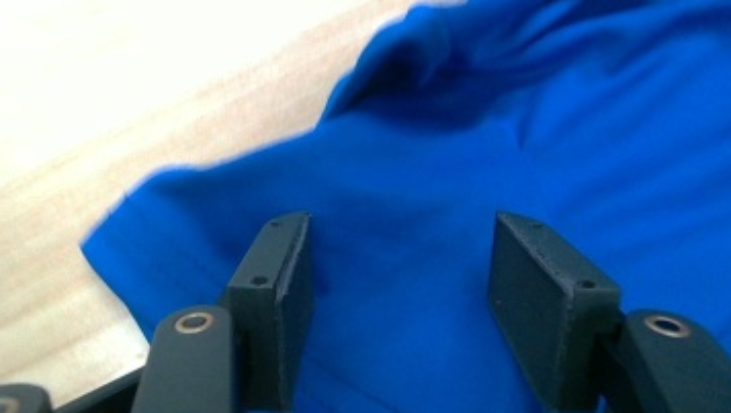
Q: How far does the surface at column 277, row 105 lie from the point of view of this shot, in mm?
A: The camera is 138 millimeters from the surface at column 277, row 105.
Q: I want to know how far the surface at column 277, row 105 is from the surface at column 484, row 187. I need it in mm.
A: 68 millimeters or so.
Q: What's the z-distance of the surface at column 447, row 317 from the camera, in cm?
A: Depth: 9.8 centimeters.
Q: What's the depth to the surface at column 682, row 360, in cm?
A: I'd say 5.7 centimeters.
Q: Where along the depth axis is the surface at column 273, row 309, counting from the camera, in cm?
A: Close to 6.9 centimeters.
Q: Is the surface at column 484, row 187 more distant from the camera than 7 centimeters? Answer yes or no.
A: Yes.
